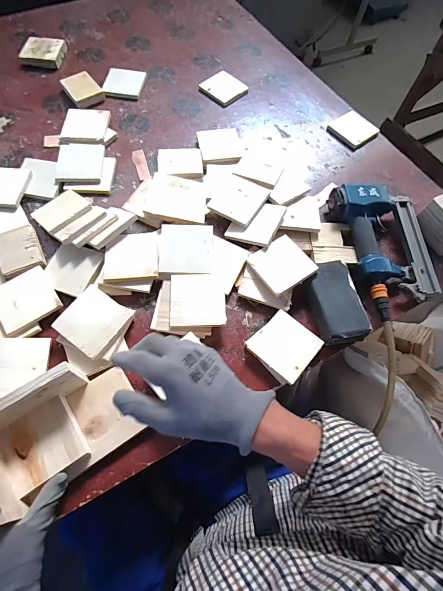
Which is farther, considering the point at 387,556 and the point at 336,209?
the point at 336,209

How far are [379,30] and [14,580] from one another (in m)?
2.728

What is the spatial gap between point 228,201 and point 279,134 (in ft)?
0.849

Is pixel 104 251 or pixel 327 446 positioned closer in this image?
pixel 327 446

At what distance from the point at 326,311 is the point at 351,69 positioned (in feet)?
6.535

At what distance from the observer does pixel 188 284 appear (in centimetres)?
55.6

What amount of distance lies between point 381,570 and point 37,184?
0.748m

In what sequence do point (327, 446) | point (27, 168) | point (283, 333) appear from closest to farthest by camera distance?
1. point (327, 446)
2. point (283, 333)
3. point (27, 168)

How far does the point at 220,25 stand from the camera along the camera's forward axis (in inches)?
36.09

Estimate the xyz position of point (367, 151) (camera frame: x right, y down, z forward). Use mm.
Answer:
(330, -326, 748)

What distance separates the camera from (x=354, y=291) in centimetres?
56.0

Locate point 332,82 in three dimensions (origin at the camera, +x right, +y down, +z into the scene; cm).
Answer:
(63.1, -121.1, 188.5)

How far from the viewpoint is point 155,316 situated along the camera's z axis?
1.786 ft

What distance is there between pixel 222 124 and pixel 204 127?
4.1 cm

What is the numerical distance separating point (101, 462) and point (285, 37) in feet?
6.883

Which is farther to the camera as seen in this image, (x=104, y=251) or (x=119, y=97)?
(x=119, y=97)

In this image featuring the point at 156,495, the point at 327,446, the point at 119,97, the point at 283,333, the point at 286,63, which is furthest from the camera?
the point at 286,63

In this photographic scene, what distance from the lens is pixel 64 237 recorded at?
1.864 feet

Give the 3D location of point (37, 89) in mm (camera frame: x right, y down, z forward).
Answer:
(-431, -482, 776)

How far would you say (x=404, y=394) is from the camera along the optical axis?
1.861 feet

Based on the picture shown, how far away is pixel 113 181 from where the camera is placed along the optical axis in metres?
0.677

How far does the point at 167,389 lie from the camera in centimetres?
32.2

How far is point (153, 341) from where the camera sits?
1.203ft
